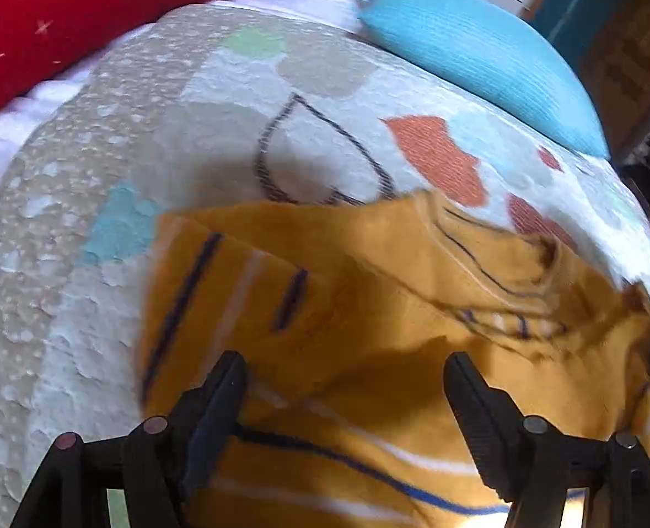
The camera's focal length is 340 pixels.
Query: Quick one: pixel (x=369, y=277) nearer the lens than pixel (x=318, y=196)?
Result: Yes
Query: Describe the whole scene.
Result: A crumpled mustard-yellow garment with dark blue and pale stripes lies on a quilted cover decorated with leaf shapes. A light blue pillow is at the top right and some red fabric is at the top left. Two black gripper jaws reach in from the bottom edge.
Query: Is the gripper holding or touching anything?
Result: The black jaws are open over a piece of striped fabric and don't appear to be gripping it, though I can't tell whether they touch it.
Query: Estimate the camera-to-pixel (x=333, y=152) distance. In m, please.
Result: 0.244
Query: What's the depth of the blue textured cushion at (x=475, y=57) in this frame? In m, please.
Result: 0.336
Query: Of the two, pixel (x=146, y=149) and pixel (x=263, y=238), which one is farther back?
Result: pixel (x=146, y=149)
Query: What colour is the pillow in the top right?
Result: It is light blue.
